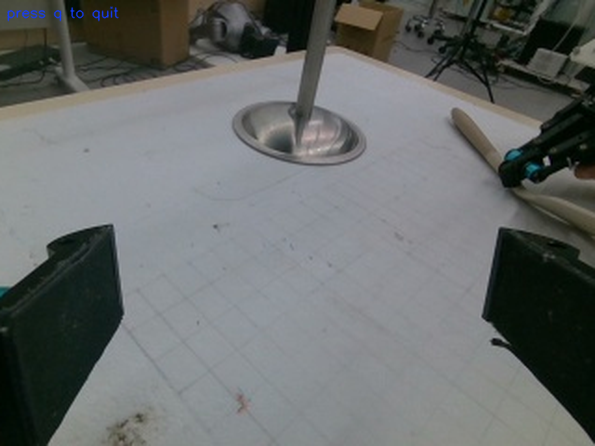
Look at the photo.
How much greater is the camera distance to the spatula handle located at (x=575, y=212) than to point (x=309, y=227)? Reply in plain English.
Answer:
by 5.8 cm
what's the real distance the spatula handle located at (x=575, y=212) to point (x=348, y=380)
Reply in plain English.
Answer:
28.7 cm or so.
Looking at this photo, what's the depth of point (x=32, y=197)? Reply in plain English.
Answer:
Approximately 29.1 cm.
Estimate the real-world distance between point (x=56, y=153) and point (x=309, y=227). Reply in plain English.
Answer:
Somewhere around 23.4 cm.
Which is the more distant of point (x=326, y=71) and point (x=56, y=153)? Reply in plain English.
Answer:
That's point (x=326, y=71).
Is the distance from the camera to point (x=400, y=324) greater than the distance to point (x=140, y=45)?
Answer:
No.
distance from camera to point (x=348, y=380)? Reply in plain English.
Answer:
Approximately 22.6 cm.
